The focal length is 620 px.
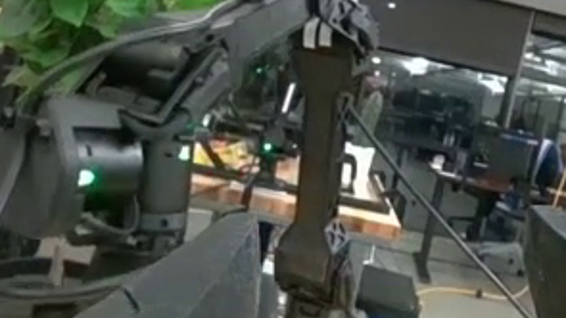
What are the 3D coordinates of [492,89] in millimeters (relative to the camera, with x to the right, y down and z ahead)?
(1565, -524, 4502)

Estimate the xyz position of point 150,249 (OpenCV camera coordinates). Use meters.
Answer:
(-0.082, 0.057, 0.405)

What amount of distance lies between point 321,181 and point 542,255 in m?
0.572

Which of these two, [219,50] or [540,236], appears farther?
[219,50]

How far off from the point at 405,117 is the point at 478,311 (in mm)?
1536

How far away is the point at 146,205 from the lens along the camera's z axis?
0.402 meters

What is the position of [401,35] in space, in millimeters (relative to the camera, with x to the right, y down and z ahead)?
(896, -927, 4567)

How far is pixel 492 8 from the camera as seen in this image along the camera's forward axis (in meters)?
4.484

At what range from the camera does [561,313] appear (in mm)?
89

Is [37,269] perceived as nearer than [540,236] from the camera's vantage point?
No

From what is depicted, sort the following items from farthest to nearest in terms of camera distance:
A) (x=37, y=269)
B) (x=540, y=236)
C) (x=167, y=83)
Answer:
(x=37, y=269) → (x=167, y=83) → (x=540, y=236)

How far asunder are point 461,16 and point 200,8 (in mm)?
4354

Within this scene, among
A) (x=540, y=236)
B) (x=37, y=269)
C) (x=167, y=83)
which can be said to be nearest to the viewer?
(x=540, y=236)

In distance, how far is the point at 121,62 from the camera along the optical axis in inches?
15.95

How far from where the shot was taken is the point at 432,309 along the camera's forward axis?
357.3cm

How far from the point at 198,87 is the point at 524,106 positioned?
453.0 centimetres

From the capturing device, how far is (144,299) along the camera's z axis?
0.076 metres

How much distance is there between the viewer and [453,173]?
4540mm

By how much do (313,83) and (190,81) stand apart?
25.4 cm

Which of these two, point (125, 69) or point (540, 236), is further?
point (125, 69)

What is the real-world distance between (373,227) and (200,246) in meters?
1.651

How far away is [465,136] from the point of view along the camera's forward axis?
453.0 centimetres

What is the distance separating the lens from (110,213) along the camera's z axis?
0.392 m
